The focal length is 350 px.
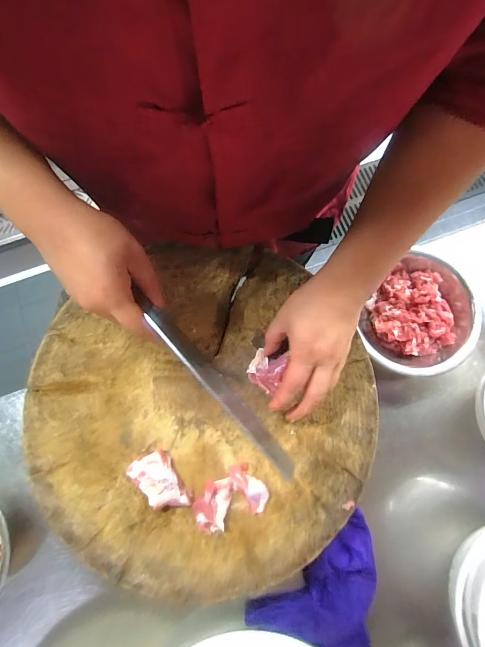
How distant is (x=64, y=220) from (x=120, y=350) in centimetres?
18.7

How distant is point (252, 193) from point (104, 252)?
140 mm

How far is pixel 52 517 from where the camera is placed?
380 millimetres

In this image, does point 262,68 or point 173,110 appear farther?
point 173,110

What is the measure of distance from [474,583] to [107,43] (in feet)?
1.76

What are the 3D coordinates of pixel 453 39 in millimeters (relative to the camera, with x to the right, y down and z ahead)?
(124, -167, 205)

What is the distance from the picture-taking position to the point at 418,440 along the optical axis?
1.781 ft

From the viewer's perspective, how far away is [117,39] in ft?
0.63

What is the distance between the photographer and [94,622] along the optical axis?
1.547 feet

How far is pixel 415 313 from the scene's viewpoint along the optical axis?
0.47 m

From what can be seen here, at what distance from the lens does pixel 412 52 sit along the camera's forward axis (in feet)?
0.68

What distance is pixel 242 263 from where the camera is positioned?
44.5 cm

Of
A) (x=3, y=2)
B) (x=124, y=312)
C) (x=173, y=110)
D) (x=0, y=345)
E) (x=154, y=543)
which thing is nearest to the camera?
(x=3, y=2)

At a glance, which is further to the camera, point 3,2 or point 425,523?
point 425,523

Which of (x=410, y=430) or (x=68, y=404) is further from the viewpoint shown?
(x=410, y=430)

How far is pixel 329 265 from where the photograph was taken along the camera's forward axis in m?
0.36

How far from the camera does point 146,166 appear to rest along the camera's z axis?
0.28 m

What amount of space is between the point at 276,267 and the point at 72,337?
0.27 m

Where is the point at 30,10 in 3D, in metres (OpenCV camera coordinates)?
(-0.108, -0.160, 0.179)

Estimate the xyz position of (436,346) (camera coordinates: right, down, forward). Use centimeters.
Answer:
(26.1, 3.1, 46.8)

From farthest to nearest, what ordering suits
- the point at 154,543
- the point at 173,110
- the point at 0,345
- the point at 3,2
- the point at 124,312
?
the point at 0,345 → the point at 154,543 → the point at 124,312 → the point at 173,110 → the point at 3,2

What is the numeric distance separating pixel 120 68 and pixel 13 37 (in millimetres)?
57

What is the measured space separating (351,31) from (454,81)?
132 mm
